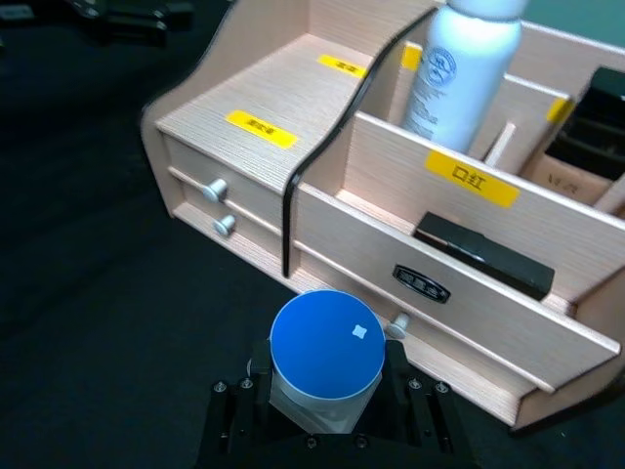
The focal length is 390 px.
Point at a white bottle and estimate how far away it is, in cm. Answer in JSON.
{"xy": [474, 34], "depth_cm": 17.2}
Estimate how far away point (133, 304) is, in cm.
25.0
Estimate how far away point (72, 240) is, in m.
0.280
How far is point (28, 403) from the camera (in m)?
0.210
